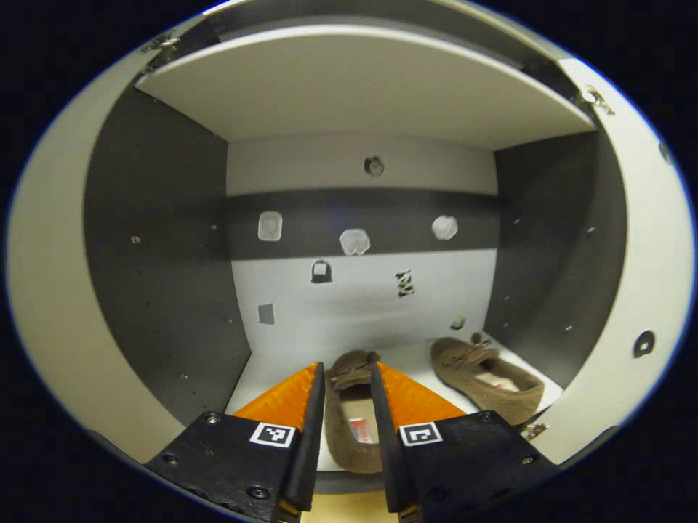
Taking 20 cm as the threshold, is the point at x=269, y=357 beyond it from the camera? Yes.
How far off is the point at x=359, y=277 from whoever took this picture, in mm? 371 mm.
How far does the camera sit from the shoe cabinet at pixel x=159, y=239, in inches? 6.3 in.
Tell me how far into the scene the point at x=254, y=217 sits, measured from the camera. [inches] 12.9 in.
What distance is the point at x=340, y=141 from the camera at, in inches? 12.7 in.
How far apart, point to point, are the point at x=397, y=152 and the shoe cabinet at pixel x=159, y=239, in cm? 35.7 cm.
